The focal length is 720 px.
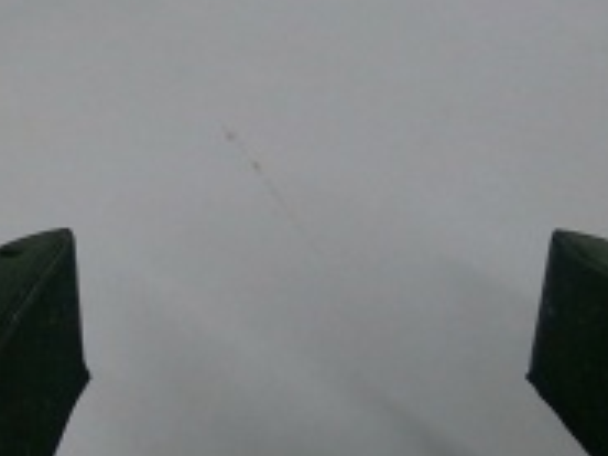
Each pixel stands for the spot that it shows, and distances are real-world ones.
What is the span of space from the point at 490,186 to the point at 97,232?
0.089 meters

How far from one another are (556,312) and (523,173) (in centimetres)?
6.8

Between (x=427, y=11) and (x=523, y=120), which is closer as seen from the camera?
(x=523, y=120)

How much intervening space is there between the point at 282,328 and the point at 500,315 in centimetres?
4.2

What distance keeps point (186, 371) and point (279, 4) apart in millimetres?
124

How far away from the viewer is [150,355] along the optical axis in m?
0.141

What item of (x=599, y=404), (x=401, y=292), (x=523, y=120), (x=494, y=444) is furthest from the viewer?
(x=523, y=120)

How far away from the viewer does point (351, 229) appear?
0.513 feet

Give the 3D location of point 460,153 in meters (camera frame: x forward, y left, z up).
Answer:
(0.168, -0.035, 0.017)

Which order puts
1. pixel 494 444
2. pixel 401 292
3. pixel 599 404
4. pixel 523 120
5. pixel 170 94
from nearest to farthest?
pixel 599 404
pixel 494 444
pixel 401 292
pixel 523 120
pixel 170 94

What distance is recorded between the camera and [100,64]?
0.680 feet

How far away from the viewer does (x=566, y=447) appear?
0.399 ft

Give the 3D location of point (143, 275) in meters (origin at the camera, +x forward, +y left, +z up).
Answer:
(0.154, 0.035, -0.011)

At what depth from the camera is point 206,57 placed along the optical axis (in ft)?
0.667

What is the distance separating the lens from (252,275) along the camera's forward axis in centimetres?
15.1

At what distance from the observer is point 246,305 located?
0.147m

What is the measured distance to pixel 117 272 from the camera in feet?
0.512

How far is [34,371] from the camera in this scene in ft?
0.262

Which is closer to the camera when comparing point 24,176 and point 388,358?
point 388,358

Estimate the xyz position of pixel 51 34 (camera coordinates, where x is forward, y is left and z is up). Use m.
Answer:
(0.220, 0.079, 0.060)

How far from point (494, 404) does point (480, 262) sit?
0.031 metres

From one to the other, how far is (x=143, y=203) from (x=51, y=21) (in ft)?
0.307

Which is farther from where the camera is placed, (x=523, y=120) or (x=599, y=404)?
(x=523, y=120)
